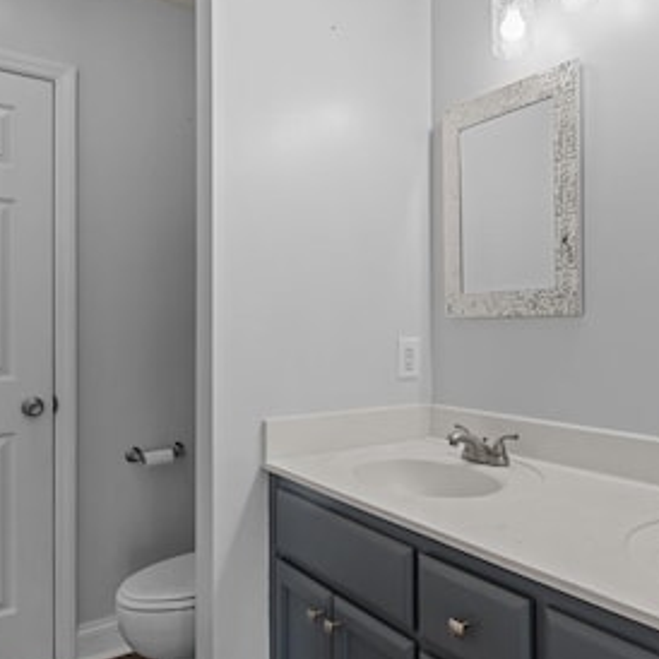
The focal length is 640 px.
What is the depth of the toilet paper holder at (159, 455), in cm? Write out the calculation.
Opposite edges: (124, 458), (186, 451)
Physical span ≈ 22.6 cm
Apparent span = √((186 − 124)² + (458 − 451)²) = 62 px
Depth = focal length × physical span / apparent span = 640 × 22.6 / 62 = 233.3 cm
